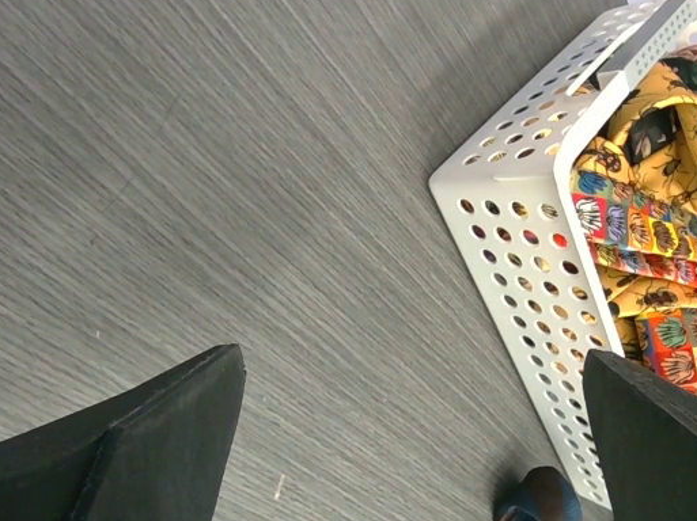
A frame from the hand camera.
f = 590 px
Prompt: Is the claim 'the white basket at column 499, row 186 is not on the right side of the photo' correct?
Response: No

Prompt: In a left-to-right scan of the image, is the fabric at column 538, row 512 met before or after the midpoint?
Response: After

Prompt: In a left-to-right scan of the image, is the white basket at column 499, row 186 met after or before the midpoint?
Response: After

